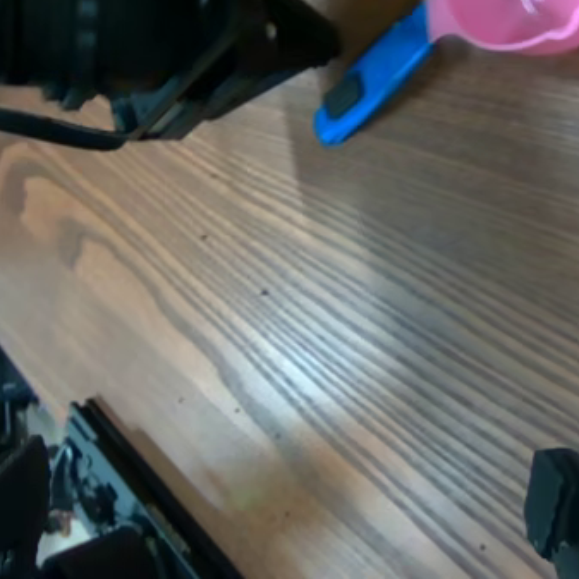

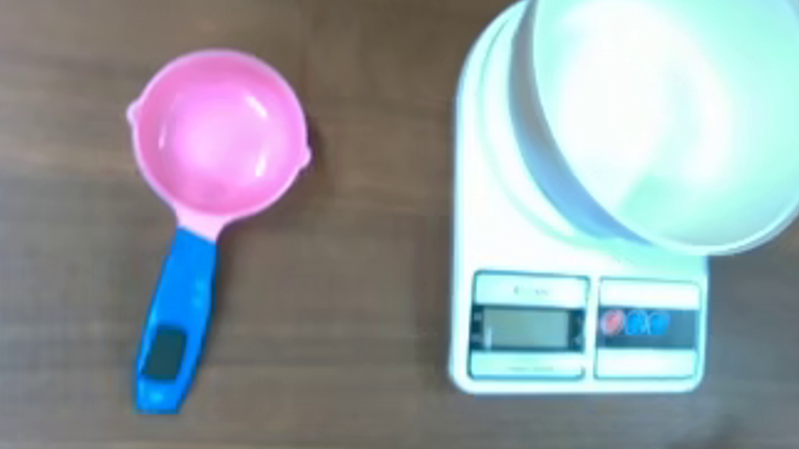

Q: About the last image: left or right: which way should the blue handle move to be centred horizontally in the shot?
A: right
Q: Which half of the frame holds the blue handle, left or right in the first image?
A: right
